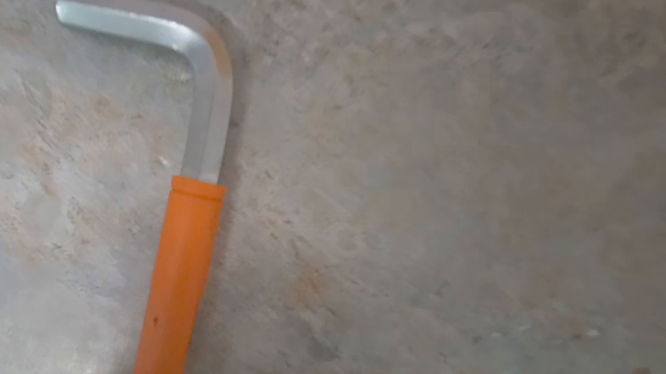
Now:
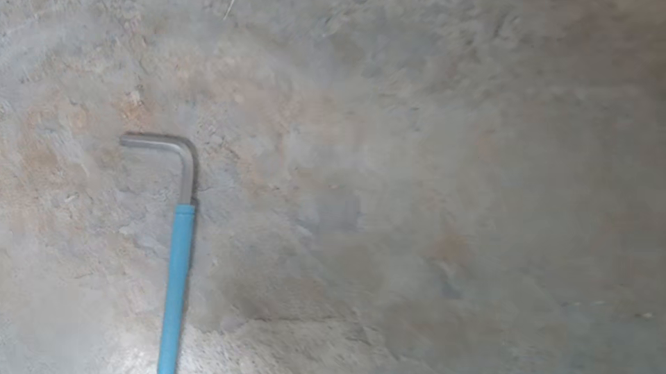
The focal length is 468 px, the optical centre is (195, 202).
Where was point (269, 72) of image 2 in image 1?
[15, 77]
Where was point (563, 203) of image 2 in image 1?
[452, 194]
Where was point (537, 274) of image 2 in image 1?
[434, 303]
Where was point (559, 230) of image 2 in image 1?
[453, 234]
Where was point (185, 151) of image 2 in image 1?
out of view
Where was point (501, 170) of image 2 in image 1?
[360, 161]
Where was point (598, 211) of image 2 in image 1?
[502, 196]
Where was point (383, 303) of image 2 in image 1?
out of view
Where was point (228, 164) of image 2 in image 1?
out of view
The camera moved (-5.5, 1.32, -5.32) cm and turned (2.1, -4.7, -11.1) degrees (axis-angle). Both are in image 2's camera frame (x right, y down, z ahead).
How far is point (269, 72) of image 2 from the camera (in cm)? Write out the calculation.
In image 1: (15, 77)
Lens distortion: small, but non-square pixels can throw off triangulation
Depth by eye ≈ 16.9 cm
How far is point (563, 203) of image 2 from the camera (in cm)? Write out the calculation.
In image 1: (452, 194)
Lens distortion: small
Without the rotation = (452, 194) rotated by (-2.1, 4.7, 11.1) degrees = (500, 267)
Shift in y = 267 - 203 = 64 px
Pixels from centre = 267 - 202 = 65 px
Depth = (focal length * move down - pixels from centre * move ahead) / shift = (468 * 1.32 - 65 * (-5.32)) / 64 = (617.76 - (-345.8)) / 64 = 963.56 / 64 = 15.1 cm
